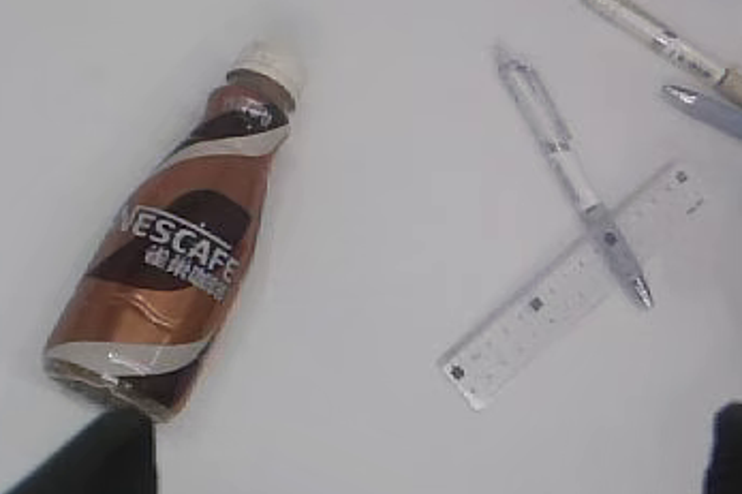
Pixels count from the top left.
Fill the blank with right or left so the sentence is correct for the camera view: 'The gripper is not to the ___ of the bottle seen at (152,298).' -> Left.
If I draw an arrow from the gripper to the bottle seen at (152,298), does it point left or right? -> Left.
